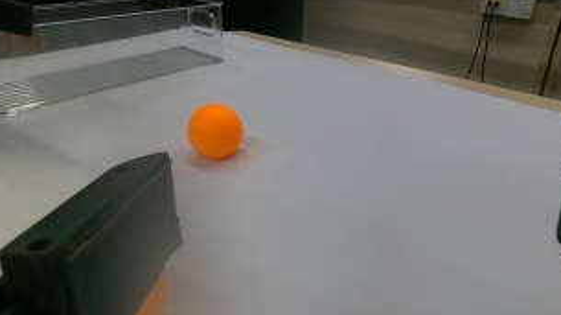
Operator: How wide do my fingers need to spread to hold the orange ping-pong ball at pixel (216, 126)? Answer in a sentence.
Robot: A gripper closing on the orange ping-pong ball at pixel (216, 126) needs an opening of about 3.8 cm.
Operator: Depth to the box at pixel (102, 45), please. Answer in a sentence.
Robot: The box at pixel (102, 45) sits 38.8 cm from the camera.
